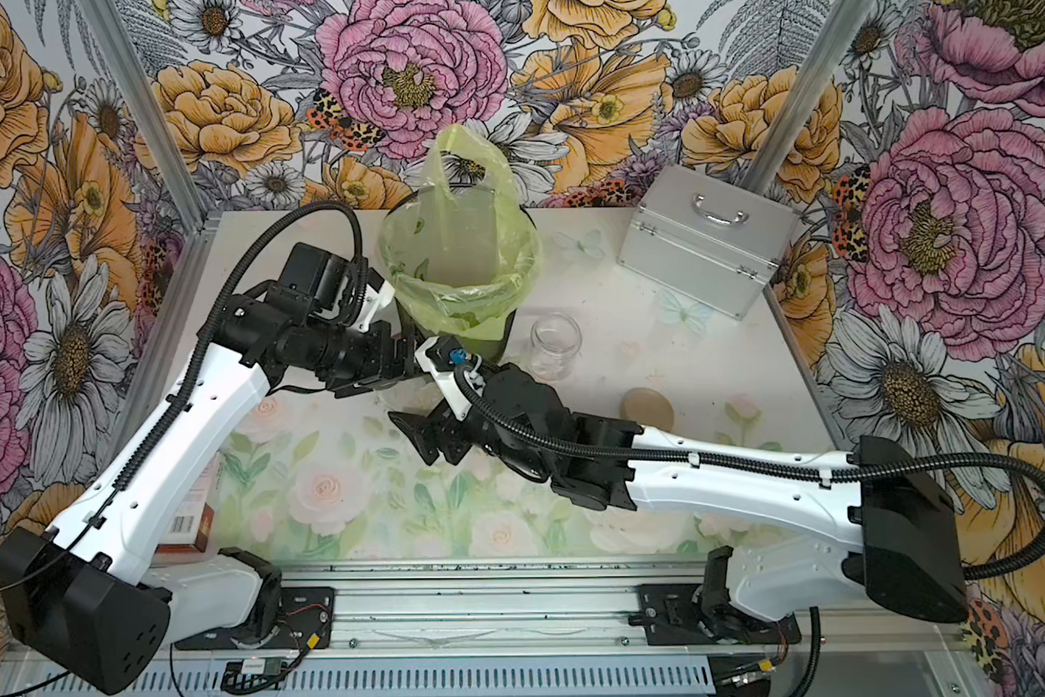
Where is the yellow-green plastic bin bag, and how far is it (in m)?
(461, 251), 0.987 m
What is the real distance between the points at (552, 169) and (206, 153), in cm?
71.0
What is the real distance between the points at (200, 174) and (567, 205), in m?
0.796
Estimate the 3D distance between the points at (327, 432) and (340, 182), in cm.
53.7
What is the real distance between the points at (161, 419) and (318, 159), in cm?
80.0
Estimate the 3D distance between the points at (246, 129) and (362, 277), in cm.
64.0
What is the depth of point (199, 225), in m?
1.264
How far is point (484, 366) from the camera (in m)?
0.608
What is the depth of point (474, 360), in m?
0.600
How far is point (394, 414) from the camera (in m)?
0.687
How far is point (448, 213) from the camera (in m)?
0.930
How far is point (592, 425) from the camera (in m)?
0.586
